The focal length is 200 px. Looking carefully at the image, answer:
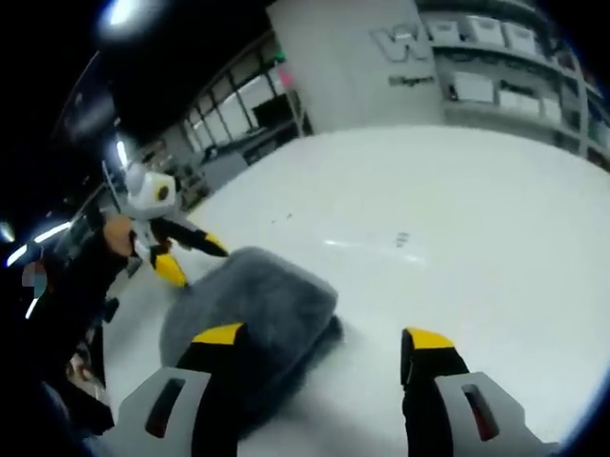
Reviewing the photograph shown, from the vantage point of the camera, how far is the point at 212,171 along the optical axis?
2.228 meters

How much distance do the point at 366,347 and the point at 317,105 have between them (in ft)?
8.662

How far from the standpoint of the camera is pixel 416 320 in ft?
0.517

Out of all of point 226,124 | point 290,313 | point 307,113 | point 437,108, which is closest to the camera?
point 290,313

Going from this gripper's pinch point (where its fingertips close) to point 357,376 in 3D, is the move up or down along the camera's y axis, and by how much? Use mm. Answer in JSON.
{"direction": "down", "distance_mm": 61}

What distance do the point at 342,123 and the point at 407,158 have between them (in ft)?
7.249

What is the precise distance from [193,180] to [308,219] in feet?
11.361

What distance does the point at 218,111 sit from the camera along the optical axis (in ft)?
12.243

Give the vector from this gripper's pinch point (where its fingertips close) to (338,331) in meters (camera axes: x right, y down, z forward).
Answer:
(0.007, 0.034, 0.049)

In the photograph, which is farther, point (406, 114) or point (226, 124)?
point (226, 124)

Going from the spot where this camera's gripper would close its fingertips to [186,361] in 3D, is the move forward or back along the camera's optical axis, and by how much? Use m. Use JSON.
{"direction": "back", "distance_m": 0.068}

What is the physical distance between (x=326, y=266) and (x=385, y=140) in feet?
1.597

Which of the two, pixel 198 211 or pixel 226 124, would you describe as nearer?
pixel 198 211

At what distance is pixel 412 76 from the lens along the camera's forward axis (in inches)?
57.96

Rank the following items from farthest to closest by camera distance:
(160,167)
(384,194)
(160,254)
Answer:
(160,167), (384,194), (160,254)

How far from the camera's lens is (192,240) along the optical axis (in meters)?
0.274

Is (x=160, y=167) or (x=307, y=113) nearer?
(x=307, y=113)

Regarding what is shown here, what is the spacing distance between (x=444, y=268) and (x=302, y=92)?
2655 mm

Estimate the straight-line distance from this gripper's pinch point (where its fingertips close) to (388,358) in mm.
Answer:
67

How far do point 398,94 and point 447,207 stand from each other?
225.9cm

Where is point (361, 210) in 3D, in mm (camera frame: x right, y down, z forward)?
(66, -43, 307)

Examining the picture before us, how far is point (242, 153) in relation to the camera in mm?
1885

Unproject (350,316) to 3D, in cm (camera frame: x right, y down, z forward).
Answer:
(3.0, 7.6, 18.6)

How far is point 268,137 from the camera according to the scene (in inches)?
82.58

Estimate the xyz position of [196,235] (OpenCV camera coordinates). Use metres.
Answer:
(-0.191, -0.004, 0.274)

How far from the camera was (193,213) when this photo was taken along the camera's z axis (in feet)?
2.056

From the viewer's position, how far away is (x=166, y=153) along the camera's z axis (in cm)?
395.3
